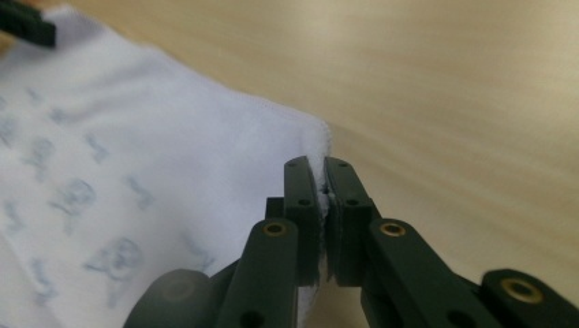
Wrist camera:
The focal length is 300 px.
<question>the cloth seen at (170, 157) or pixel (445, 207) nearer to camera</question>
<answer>I'd say pixel (445, 207).</answer>
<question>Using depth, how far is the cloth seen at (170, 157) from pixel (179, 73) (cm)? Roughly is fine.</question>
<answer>It comes to 6 cm.</answer>
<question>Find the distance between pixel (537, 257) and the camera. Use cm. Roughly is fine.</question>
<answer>Maybe 11 cm.</answer>
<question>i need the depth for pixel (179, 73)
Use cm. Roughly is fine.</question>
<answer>Maybe 19 cm.</answer>
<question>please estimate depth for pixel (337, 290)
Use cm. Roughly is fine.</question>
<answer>Roughly 11 cm.</answer>
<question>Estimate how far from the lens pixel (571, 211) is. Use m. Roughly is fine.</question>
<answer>Pixel (571, 211) sits about 0.12 m away.</answer>
